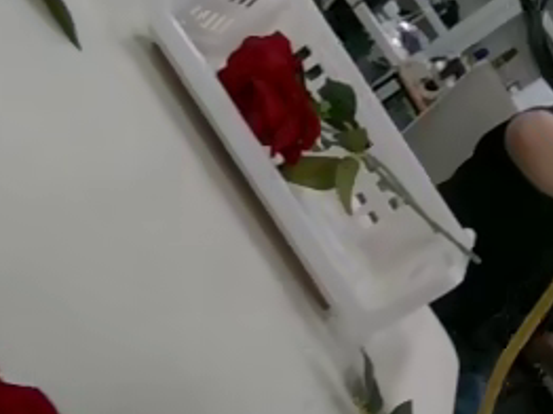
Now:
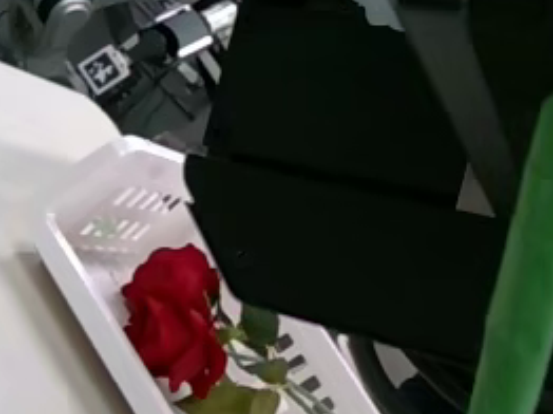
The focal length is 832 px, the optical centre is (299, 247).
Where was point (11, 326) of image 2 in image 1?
[145, 94]
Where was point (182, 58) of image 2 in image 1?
out of view
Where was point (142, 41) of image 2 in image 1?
out of view
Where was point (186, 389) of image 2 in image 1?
[280, 158]
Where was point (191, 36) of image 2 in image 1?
out of view
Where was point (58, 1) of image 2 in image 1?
out of view
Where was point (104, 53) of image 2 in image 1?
out of view
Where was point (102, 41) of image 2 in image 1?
out of view
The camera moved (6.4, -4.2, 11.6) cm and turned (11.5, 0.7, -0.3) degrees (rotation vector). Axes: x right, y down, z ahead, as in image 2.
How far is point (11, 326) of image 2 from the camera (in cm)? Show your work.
Same point in image 1: (145, 94)
Lens distortion: small
With the camera's turn undone = (145, 94) rotated by (-11.5, -0.7, 0.3) degrees = (137, 262)
Parallax in x = 137 - 11 = 126 px
Pixels from centre = 137 - 299 = -162 px
Depth = (focal length * move right - pixels from centre * move ahead) / parallax = (832 * 6.4 - (-162) * 11.6) / 126 = (5324.8 - (-1879.2)) / 126 = 7204 / 126 = 57.2 cm
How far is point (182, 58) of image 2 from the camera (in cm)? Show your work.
Same point in image 1: out of view, so can't triangulate
Estimated depth ≈ 207.1 cm
